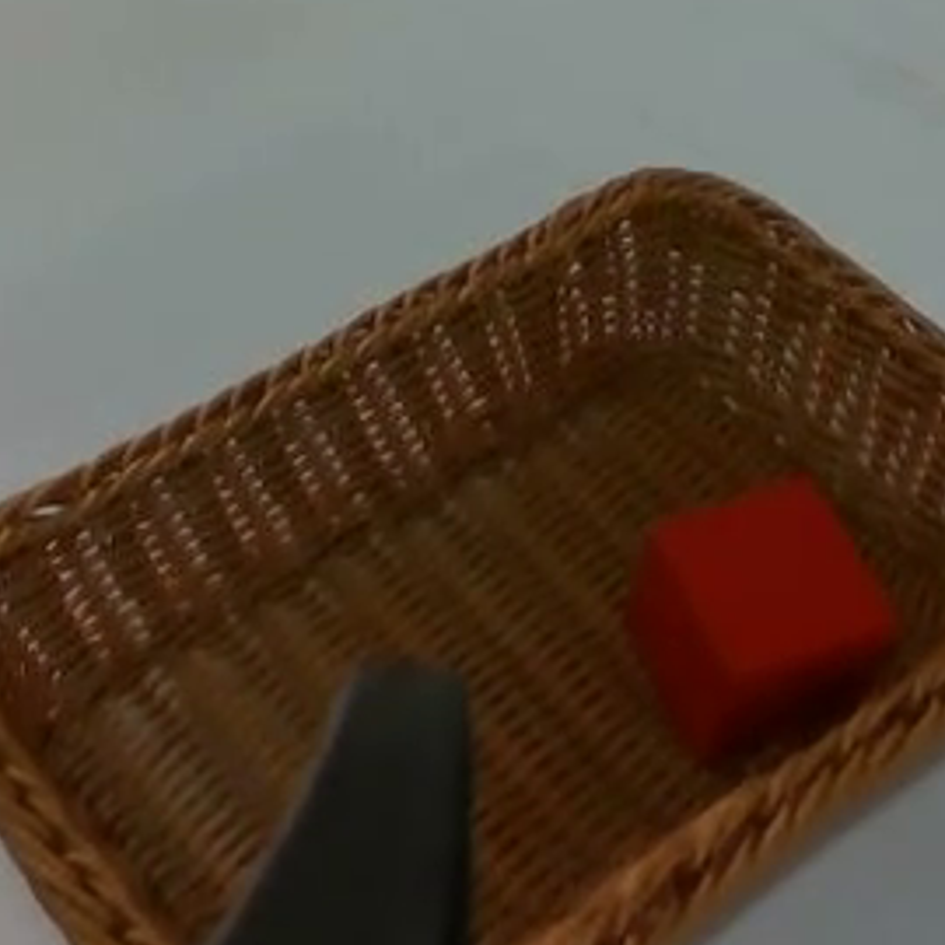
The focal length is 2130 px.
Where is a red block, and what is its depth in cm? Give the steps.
Pixel: (761, 610)
Opposite edges: (646, 663), (859, 557)
Span in pixels = sqrt((859 - 646)^2 + (663 - 557)^2) = 238 px
Physical span ≈ 6.6 cm
Depth = focal length * physical span / span in pixels = 2130 * 6.6 / 238 = 59.1 cm
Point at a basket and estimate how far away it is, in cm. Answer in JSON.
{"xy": [131, 642], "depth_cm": 59.0}
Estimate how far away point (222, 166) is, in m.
0.76
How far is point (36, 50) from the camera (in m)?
0.81
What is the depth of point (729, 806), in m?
0.51
